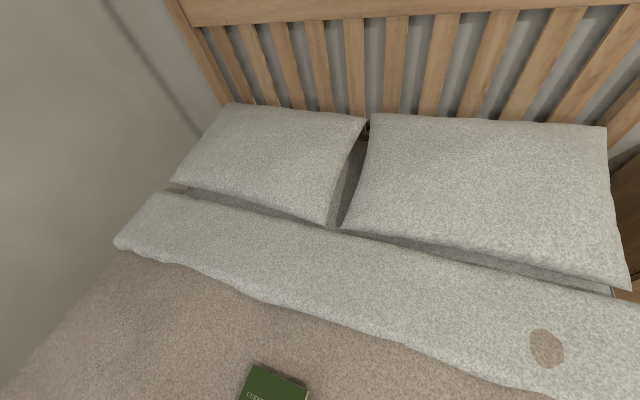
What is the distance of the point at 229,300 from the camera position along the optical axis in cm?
65.2

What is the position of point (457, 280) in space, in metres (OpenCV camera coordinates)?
(0.319, 0.187, 0.569)

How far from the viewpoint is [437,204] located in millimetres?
640

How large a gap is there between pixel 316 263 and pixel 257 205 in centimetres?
36.2

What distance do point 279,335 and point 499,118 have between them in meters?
0.93

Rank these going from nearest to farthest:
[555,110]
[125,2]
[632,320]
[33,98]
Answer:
1. [632,320]
2. [555,110]
3. [33,98]
4. [125,2]

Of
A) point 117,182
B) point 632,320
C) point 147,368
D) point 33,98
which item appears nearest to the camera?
point 632,320

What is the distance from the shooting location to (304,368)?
0.53 m

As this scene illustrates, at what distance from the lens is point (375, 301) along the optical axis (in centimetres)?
56.6

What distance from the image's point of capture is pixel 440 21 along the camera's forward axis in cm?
65.0

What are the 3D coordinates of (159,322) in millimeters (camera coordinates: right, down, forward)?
(-414, 316, 634)

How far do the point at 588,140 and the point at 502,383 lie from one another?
64.1 centimetres

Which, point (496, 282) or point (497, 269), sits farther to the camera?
point (497, 269)

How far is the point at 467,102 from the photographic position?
2.605 feet

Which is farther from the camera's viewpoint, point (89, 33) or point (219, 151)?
point (89, 33)

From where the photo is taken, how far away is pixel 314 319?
0.58 m

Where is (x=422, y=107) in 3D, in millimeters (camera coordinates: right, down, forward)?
(358, -324, 859)

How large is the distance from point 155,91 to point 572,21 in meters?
1.58

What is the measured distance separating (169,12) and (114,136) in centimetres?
59.8

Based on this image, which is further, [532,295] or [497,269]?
[497,269]

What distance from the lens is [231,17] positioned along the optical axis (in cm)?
82.5

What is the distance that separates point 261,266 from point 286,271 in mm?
74

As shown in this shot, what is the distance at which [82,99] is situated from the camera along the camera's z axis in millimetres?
985
